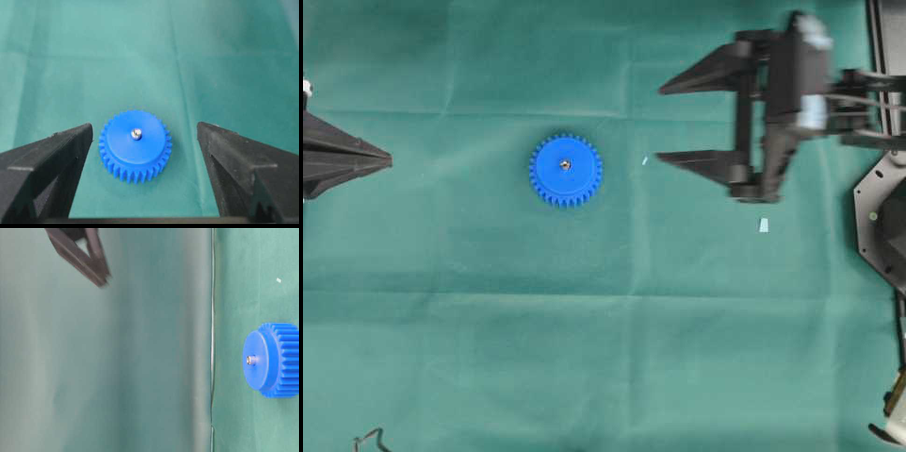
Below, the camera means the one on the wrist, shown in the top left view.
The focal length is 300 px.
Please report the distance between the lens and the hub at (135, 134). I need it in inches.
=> 14.5 inches
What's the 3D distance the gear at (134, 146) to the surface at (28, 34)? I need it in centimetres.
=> 27.6 centimetres
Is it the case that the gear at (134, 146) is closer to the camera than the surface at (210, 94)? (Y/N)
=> Y
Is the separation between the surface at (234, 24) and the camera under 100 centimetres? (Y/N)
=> Y
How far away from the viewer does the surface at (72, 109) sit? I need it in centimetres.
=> 42.8 centimetres
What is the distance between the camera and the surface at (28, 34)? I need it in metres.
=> 0.492 metres
